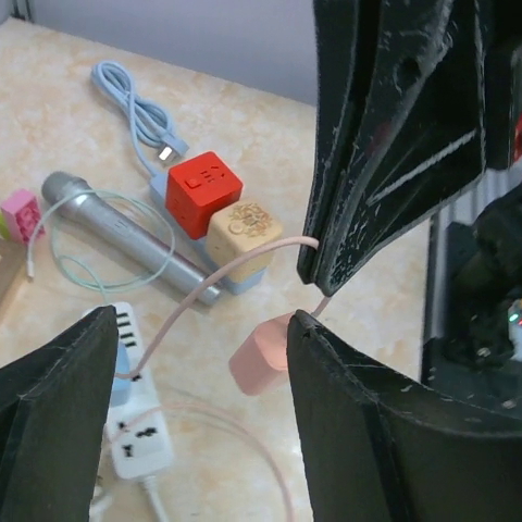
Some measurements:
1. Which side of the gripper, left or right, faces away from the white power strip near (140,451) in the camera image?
right
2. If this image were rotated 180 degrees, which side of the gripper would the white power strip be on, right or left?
right
